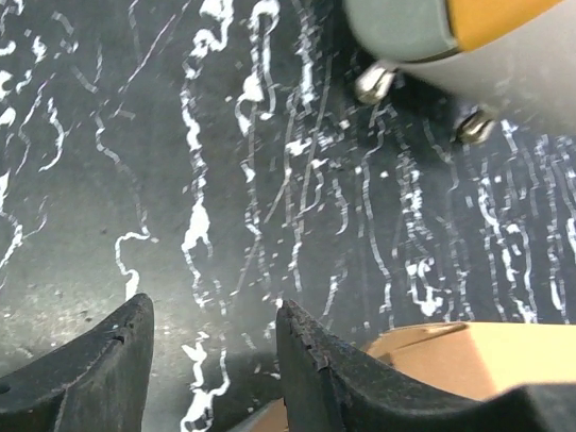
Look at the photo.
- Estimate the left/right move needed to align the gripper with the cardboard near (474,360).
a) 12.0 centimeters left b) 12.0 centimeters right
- b
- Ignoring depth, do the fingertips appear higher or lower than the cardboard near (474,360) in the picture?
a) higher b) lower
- a
